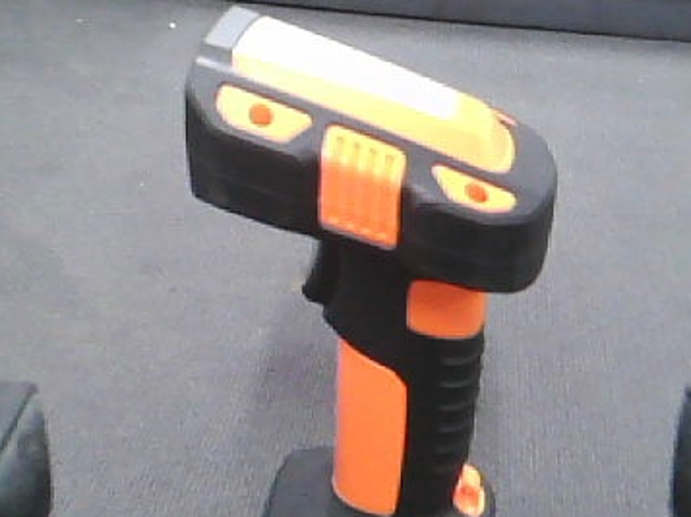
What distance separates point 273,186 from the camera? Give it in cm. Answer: 24
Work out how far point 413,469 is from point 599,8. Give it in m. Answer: 0.56
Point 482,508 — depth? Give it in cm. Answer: 33
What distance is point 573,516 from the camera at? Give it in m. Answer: 0.37
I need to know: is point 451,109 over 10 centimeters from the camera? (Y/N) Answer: Y
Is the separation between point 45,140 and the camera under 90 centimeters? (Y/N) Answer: Y
